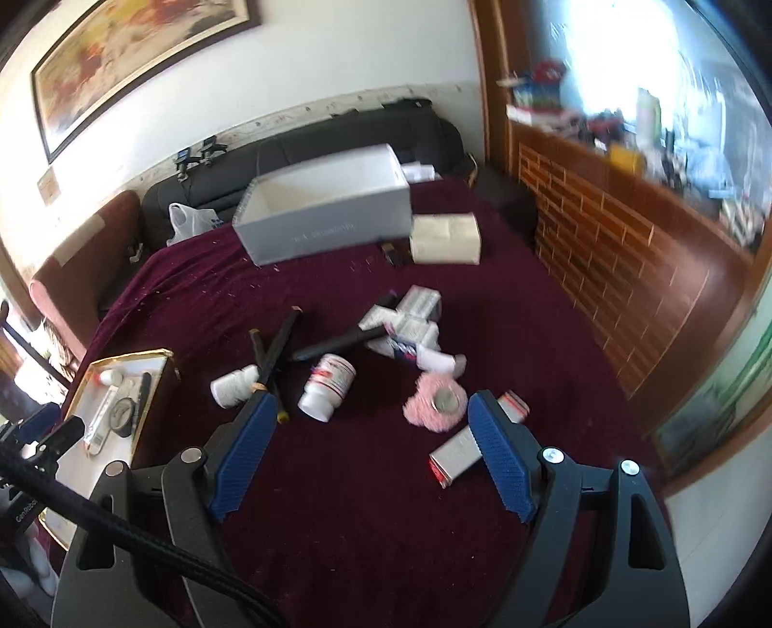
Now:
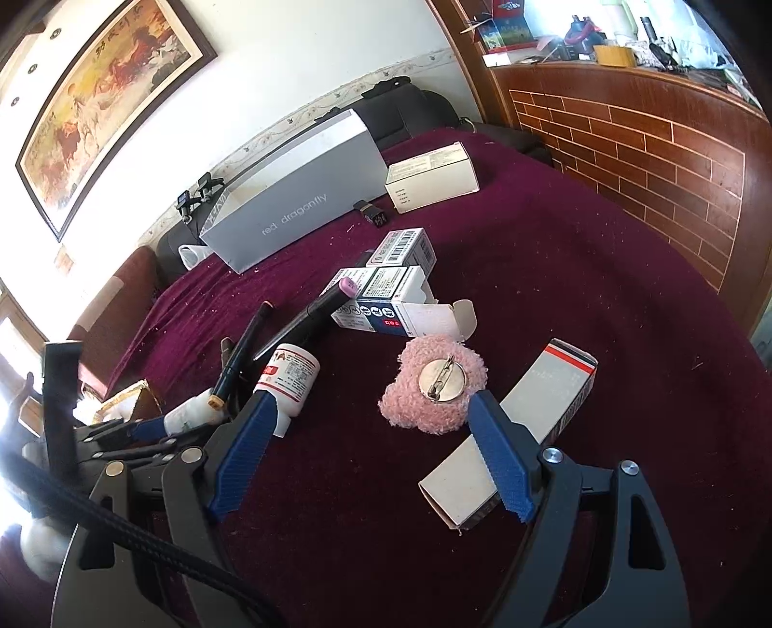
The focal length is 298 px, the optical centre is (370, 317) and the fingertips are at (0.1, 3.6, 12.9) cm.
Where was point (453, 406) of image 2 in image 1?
[449, 417]
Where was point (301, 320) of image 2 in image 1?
[350, 341]
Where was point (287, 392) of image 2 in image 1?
[336, 390]
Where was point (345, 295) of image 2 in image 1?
[385, 333]
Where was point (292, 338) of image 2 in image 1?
[339, 352]
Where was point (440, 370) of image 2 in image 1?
[445, 395]
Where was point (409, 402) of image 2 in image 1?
[425, 410]
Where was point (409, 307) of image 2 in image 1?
[426, 351]
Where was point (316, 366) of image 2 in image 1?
[354, 374]
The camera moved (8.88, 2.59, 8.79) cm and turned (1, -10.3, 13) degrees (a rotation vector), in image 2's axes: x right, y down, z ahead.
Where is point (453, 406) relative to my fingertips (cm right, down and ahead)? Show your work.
In image 1: (449, 417)
Lens distortion: too large to triangulate
Depth by eye ≈ 13.5 cm
Right of the camera ≈ 4.0 cm
Down from the camera ≈ 4.3 cm
From the fingertips = (right, down, depth) − fingertips = (4.0, 4.3, 13.5) − (0.1, 3.6, 12.9) = (3.9, 0.7, 0.6) cm
Would the fingertips close on that exact spot? maybe
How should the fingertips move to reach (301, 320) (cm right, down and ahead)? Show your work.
In image 1: (350, 341)
Lens distortion: small
Without the rotation = (350, 341) rotated by (-1, 10.3, -13) degrees = (410, 344)
Disparity in x = 410 − 301 = 109 px
Pixels from centre = 410 − 370 = 40 px
Depth = (focal length × move right − pixels from centre × move ahead) ÷ disparity = (298 × 8.88 − 40 × 8.79) ÷ 109 = (2646.24 − 351.6) ÷ 109 = 2294.64 ÷ 109 = 21.1 cm
Right of the camera = (x − centre x) × depth ÷ focal length = (301 − 370) × 21.1 ÷ 298 = -4.9 cm
Down from the camera = (y − centre y) × depth ÷ focal length = (320 − 317) × 21.1 ÷ 298 = 0.2 cm
From the fingertips = (right, down, depth) − fingertips = (-4.9, 0.2, 21.1) − (0.1, 3.6, 12.9) = (-5.0, -3.4, 8.2) cm
Would the fingertips close on that exact spot? no
